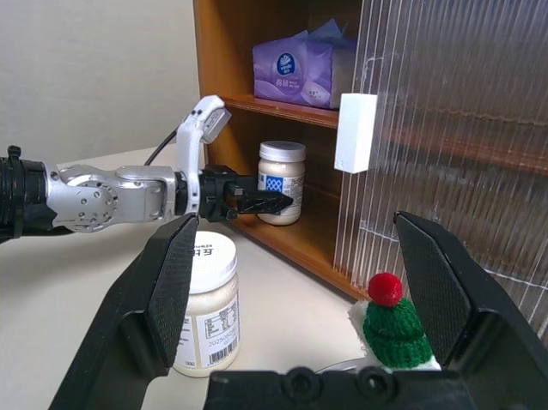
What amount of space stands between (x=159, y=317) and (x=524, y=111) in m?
0.21

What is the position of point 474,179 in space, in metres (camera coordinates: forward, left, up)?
(0.211, -0.125, 0.016)

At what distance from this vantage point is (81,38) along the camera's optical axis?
796 mm

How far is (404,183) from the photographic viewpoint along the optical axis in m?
0.24

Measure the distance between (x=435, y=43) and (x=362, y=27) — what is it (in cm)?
5.3

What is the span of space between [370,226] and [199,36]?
0.26 metres

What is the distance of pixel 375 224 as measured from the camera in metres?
0.27

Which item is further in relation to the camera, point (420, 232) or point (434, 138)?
point (434, 138)

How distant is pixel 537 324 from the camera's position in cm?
20.9

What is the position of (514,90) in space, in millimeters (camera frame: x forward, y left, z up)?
(184, -130, 62)

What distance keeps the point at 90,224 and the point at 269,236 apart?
0.587ft

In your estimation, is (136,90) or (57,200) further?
(136,90)

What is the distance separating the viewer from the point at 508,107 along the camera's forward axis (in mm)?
188

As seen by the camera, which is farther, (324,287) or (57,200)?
(324,287)

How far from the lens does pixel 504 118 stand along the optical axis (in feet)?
0.62

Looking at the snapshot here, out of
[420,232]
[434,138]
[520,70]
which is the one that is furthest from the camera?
[434,138]

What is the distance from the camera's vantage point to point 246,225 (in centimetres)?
40.7

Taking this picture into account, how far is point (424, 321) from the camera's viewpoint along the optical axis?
88mm

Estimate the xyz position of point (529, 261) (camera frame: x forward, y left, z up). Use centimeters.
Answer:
(20.2, -15.3, -3.4)

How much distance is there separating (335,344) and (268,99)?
25.1 centimetres

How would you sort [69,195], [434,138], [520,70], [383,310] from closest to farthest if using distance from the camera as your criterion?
[383,310]
[520,70]
[434,138]
[69,195]

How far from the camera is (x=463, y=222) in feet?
0.73

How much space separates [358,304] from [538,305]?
0.13m
